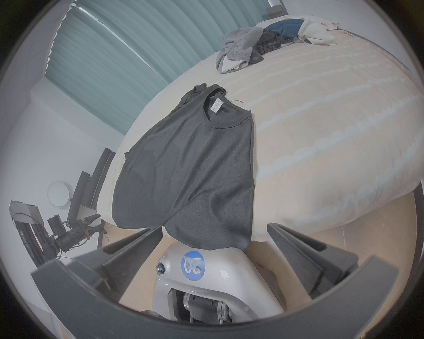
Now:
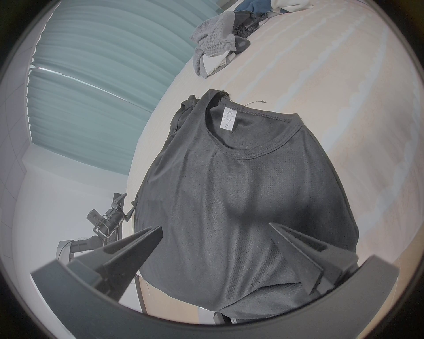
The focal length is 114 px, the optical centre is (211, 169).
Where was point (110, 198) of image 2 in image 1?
[100, 152]
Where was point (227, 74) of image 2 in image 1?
[234, 77]
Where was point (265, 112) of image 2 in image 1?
[237, 107]
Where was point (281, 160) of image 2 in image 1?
[232, 132]
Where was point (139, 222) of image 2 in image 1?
[127, 168]
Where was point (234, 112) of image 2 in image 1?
[221, 102]
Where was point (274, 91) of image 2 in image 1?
[250, 97]
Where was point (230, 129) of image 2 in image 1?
[215, 112]
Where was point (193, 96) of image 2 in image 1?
[204, 84]
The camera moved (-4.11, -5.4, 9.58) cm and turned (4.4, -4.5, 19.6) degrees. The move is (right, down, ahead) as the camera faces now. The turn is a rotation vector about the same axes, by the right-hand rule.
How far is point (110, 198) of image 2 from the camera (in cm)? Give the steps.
Match in image 1: (100, 152)
Lens distortion: too large to triangulate
Depth by eye ≈ 189.5 cm
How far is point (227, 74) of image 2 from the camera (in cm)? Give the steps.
Match in image 1: (234, 77)
Lens distortion: too large to triangulate
Depth by eye ≈ 22.9 cm
